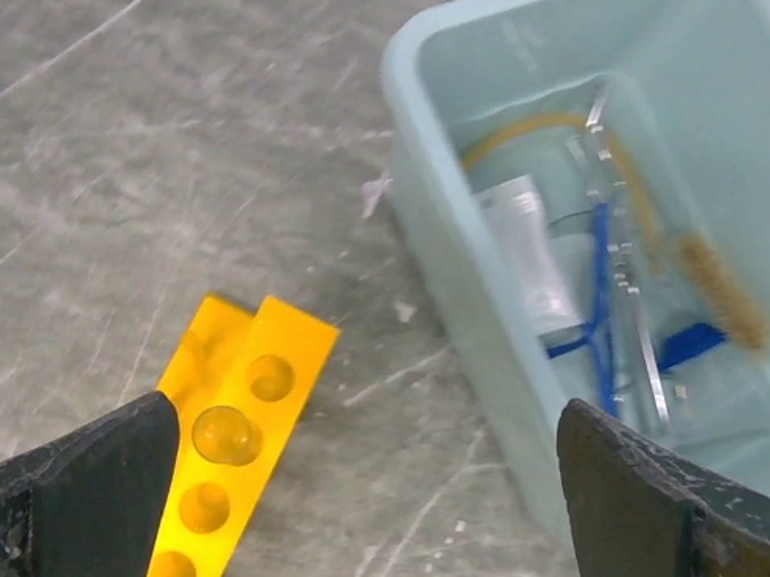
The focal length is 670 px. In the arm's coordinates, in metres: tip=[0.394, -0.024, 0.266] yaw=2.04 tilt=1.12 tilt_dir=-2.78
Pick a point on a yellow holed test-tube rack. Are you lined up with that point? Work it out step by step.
Yellow holed test-tube rack: at (241, 374)
Going straight down, the gripper lands at: (285, 449)
Error right in the image ≈ -0.027 m
Error up in the image ≈ 0.031 m
Image right, in the arm's axes = (cos(yaw), sin(yaw)) = (cos(2.04), sin(2.04)) = (-0.452, 0.892)
Image up, in the arm's axes = (-sin(yaw), cos(yaw)) = (-0.892, -0.452)
Move = error right × image right + error up × image up = -0.027 × (-0.452, 0.892) + 0.031 × (-0.892, -0.452) = (-0.015, -0.038) m
Target = tip + move = (0.394, -0.024) + (-0.015, -0.038) = (0.379, -0.062) m
Length of the move = √((-0.015)² + (-0.038)²) = 0.041 m
Lined up (within 0.02 m)? 0.041 ≥ 0.02, so no
